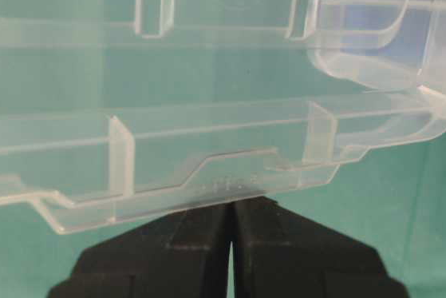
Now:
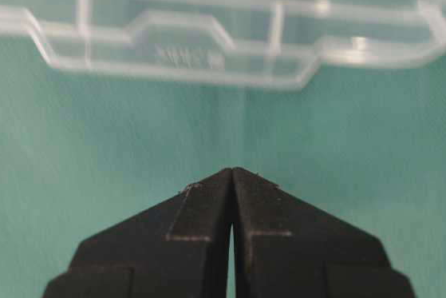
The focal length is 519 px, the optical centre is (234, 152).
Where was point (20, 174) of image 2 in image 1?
out of view
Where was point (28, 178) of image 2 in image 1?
out of view
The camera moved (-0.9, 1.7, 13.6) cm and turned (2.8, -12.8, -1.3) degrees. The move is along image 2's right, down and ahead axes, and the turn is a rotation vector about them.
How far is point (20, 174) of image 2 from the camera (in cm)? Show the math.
Same point in image 1: out of view, so can't triangulate
Estimated depth ~ 18.8 cm
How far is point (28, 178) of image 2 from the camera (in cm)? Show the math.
Same point in image 1: out of view, so can't triangulate
Estimated depth ~ 18.8 cm
